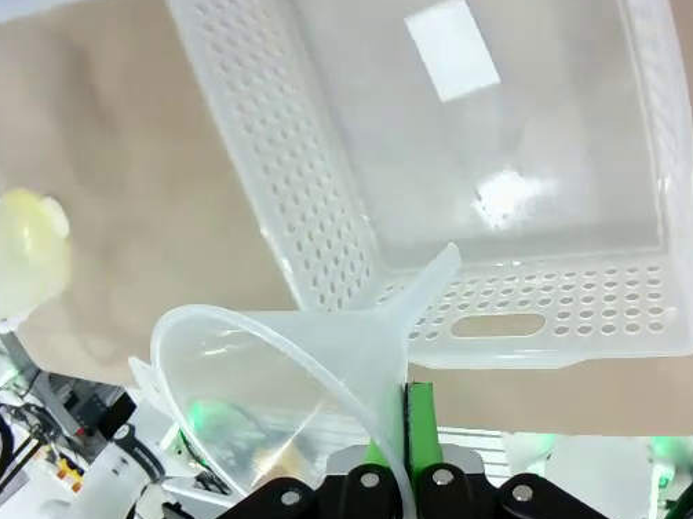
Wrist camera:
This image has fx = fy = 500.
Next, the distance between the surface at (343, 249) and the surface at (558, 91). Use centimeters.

16.1 centimeters.

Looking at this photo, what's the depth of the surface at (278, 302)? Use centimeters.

41.6 centimeters.

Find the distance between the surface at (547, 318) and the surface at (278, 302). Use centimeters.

23.6 centimeters.

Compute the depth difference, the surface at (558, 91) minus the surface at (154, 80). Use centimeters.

-12.3 centimeters.

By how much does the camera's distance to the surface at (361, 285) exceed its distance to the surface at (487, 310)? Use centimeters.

5.5 centimeters.

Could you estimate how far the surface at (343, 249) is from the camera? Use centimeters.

31.8 centimeters.

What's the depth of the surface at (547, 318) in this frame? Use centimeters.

24.3 centimeters.

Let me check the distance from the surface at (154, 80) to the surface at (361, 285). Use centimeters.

22.7 centimeters.

